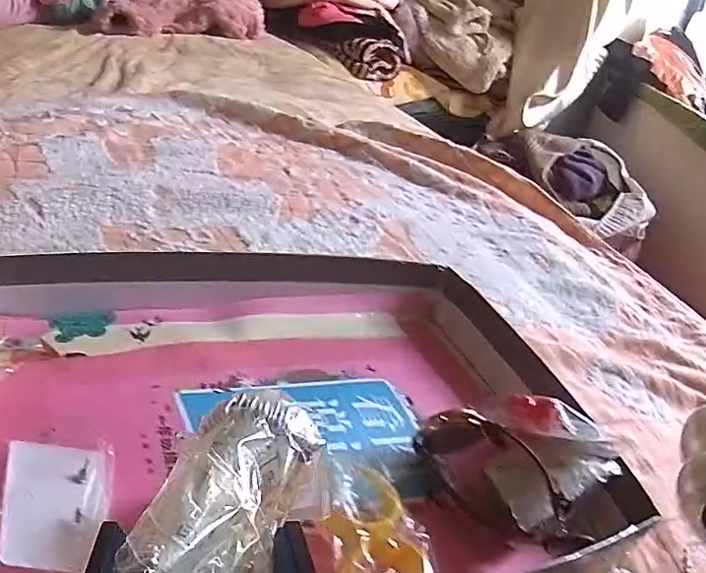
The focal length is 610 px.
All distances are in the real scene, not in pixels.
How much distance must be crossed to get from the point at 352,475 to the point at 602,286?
1.393 feet

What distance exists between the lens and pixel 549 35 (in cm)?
169.9

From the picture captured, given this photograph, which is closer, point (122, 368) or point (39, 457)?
point (39, 457)

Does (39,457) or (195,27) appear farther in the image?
(195,27)

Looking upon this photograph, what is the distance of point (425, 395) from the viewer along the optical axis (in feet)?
1.120

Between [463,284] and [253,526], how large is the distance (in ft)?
1.051

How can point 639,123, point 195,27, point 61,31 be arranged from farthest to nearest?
point 639,123 → point 195,27 → point 61,31

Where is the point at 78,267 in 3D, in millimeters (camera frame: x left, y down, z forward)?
(146, -14, 303)

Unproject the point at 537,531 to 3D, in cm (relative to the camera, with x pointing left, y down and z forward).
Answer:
(-8.6, 10.2, 24.5)

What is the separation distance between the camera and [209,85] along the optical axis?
91.6cm

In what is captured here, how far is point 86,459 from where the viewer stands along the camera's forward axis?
8.54 inches

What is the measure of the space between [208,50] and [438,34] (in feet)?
2.608

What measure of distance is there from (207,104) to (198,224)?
1.177 feet

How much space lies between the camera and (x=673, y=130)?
1.710 metres

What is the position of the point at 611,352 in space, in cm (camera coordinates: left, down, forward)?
(-22.1, 4.5, 47.8)

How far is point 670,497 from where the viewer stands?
0.328m

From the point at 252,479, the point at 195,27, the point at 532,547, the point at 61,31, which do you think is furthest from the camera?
the point at 195,27

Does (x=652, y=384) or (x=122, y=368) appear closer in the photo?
(x=122, y=368)

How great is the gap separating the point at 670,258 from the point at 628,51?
70.7 cm

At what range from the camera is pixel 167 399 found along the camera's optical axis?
0.274 metres

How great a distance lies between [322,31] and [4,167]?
1325 millimetres

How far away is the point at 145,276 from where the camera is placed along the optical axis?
325mm

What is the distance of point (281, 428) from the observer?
124 mm
